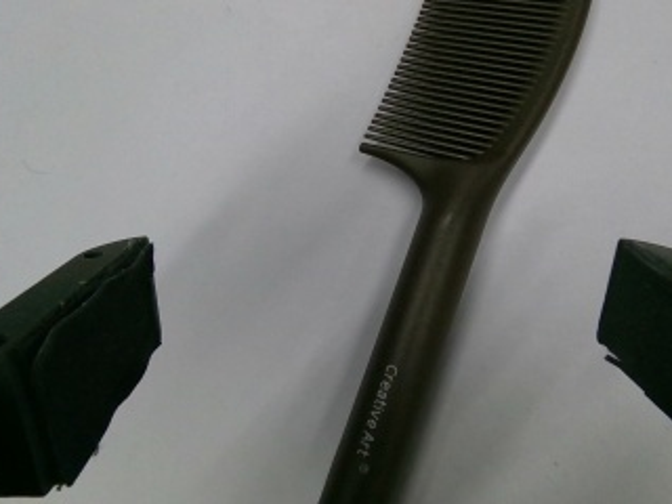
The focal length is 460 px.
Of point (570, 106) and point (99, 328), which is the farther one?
point (570, 106)

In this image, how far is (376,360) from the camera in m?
0.129

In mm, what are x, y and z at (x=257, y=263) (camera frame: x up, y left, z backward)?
(-4, 27, -156)

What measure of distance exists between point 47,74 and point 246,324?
13.9 cm

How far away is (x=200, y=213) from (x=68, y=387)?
0.339 ft

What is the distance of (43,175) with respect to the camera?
0.183 meters

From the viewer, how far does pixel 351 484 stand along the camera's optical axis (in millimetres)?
123

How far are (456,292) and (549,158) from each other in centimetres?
5.2

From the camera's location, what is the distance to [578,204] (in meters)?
0.135

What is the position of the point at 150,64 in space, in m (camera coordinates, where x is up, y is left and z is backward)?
(0.074, 0.073, -0.180)

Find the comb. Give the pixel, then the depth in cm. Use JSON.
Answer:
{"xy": [448, 211], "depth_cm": 13.3}

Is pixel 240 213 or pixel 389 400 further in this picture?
pixel 240 213

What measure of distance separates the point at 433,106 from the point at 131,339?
0.110 m

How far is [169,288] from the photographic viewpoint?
162mm

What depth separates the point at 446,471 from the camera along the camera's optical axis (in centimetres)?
13.1

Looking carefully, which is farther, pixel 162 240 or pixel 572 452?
pixel 162 240

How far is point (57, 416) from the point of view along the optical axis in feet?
0.211

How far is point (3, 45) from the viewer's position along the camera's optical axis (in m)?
0.200

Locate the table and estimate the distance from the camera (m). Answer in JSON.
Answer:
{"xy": [114, 127], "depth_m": 0.179}
